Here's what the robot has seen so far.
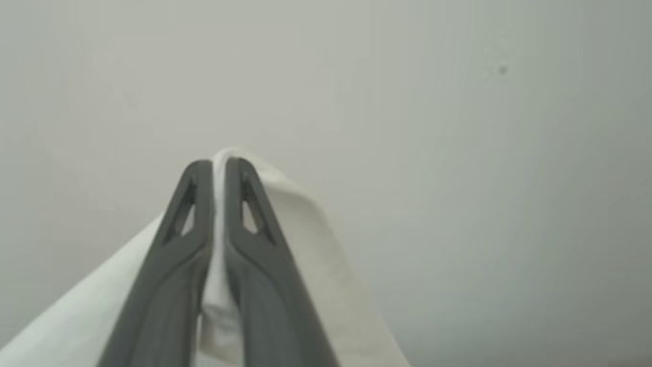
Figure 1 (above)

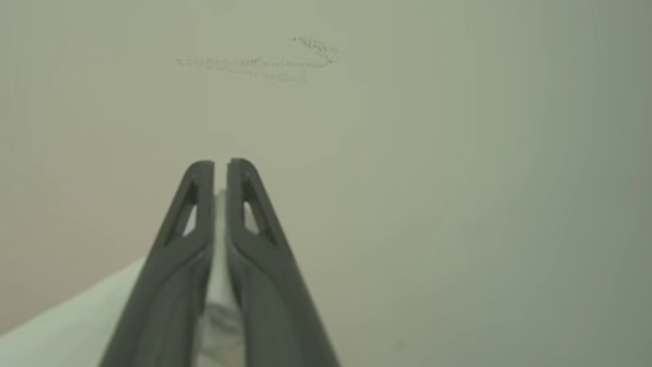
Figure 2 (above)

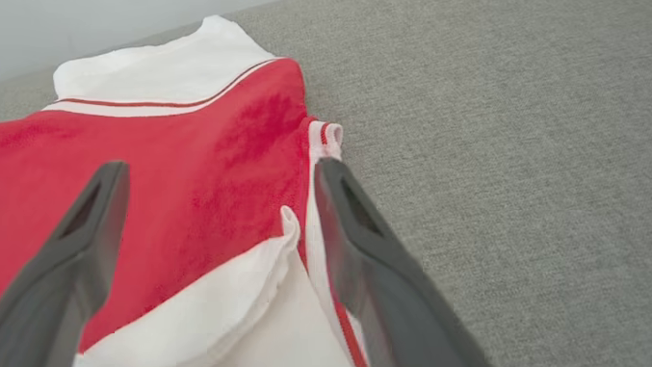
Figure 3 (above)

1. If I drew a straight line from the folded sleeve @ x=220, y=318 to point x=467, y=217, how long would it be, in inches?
~4.0 inches.
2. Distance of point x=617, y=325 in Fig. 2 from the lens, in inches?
~12.6 inches.
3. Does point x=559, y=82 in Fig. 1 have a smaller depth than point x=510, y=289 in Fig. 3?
No.
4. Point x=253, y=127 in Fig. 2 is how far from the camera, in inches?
~10.7 inches.
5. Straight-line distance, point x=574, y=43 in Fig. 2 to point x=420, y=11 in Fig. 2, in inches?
~3.7 inches.
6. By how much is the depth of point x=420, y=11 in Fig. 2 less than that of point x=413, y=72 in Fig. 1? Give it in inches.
6.6 inches.
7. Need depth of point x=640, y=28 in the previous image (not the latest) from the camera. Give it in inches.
~12.0 inches.
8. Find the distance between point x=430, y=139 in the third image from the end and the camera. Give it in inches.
~18.7 inches.
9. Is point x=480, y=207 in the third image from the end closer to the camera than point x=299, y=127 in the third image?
No.
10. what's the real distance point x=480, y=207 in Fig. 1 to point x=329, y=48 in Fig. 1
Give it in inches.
~8.5 inches.
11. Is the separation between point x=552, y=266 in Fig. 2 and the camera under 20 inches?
Yes.
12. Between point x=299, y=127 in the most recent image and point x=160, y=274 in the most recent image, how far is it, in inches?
~3.7 inches.
